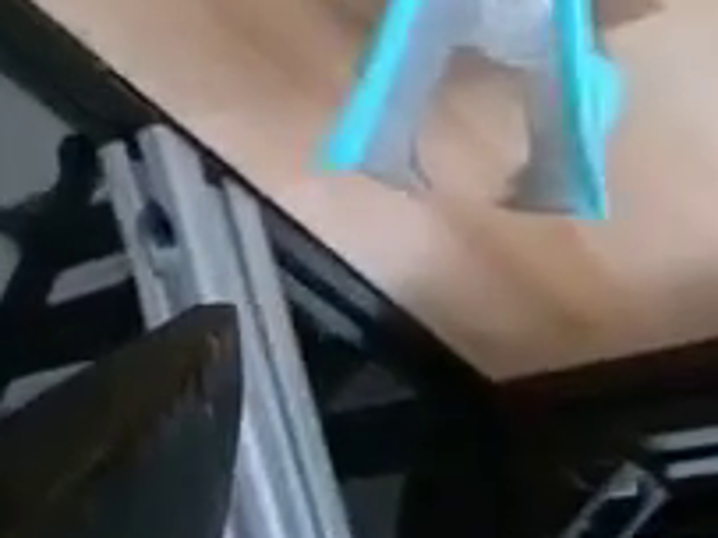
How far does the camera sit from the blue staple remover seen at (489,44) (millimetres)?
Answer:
162 mm
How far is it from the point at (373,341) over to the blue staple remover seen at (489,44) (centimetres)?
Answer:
11.7 cm
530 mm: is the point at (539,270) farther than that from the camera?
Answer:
no
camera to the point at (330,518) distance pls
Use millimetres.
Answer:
237 mm
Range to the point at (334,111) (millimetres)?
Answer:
204 mm
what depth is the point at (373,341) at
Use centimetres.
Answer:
26.8 cm
